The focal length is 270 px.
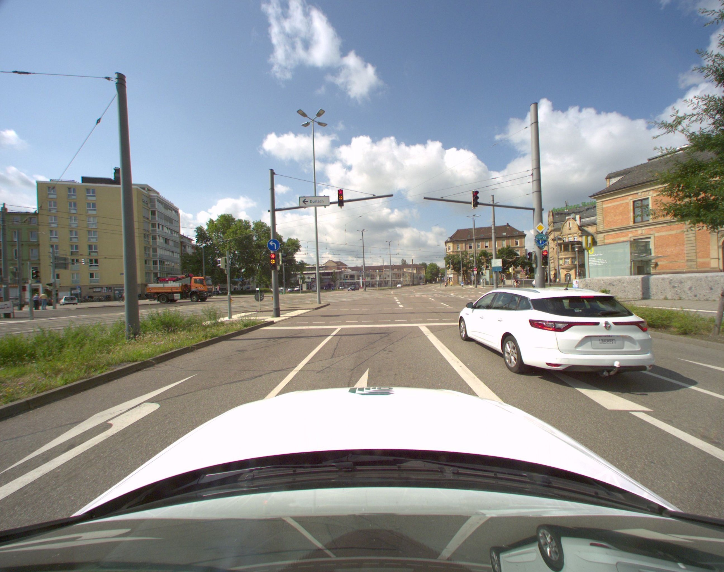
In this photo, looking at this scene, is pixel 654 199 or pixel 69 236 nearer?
pixel 654 199

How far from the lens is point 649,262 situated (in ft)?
76.7

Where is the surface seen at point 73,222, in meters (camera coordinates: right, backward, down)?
(-56.50, -52.21, -11.71)

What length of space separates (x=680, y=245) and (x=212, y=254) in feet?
247

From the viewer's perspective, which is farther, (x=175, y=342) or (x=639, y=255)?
(x=639, y=255)

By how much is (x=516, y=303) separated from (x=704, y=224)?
19.3 feet

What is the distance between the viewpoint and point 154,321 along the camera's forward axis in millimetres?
8916

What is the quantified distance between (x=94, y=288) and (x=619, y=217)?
8501cm

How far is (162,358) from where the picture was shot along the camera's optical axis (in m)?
5.61

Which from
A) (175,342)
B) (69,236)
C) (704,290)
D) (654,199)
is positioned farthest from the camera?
(69,236)

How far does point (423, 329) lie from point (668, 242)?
3378 centimetres

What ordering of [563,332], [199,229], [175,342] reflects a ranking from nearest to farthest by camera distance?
[563,332]
[175,342]
[199,229]

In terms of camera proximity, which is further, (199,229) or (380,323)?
(199,229)

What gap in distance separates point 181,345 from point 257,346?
1.70 meters

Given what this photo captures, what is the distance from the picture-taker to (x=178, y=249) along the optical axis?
73.6 metres

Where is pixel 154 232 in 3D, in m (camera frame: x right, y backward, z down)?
(-46.50, -59.35, -11.15)

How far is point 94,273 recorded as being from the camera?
174 ft

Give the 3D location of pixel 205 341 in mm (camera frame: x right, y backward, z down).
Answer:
(-4240, -7090, 1473)

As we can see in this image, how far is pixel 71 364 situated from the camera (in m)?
4.84

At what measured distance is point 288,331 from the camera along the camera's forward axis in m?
9.05

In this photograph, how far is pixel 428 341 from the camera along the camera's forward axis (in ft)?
23.6

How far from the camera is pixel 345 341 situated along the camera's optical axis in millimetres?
7487

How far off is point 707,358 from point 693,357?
188 millimetres
